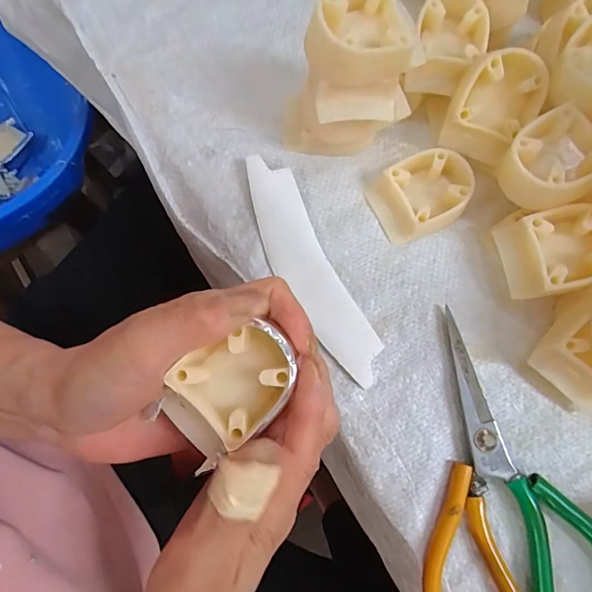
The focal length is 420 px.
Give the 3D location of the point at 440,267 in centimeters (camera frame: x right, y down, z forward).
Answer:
(9.3, -1.9, 27.2)

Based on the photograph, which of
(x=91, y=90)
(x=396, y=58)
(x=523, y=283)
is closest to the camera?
(x=396, y=58)

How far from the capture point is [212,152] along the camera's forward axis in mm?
287

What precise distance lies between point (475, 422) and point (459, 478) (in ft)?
0.10

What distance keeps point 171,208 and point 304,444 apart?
7.57 inches

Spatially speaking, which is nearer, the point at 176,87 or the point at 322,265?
the point at 322,265

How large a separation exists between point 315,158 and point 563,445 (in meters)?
0.23

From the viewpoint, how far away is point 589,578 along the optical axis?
0.741 feet

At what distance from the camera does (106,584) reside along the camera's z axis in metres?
0.22

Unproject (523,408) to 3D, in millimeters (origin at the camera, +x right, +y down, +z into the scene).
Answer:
(133, 66, 249)

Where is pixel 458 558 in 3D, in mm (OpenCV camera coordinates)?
(88, 142, 229)

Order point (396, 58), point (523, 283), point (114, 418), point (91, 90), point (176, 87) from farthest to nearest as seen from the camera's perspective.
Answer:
1. point (91, 90)
2. point (176, 87)
3. point (523, 283)
4. point (396, 58)
5. point (114, 418)

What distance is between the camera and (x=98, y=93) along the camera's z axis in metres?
0.34

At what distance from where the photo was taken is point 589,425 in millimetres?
245

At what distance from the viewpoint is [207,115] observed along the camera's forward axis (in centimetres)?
29.4

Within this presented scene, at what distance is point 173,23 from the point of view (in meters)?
0.31

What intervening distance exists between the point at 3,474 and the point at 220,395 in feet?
0.41

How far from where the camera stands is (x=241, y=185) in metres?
0.28

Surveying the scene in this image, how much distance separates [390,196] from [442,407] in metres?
0.13

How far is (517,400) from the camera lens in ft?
0.82

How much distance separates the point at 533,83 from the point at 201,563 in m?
0.30
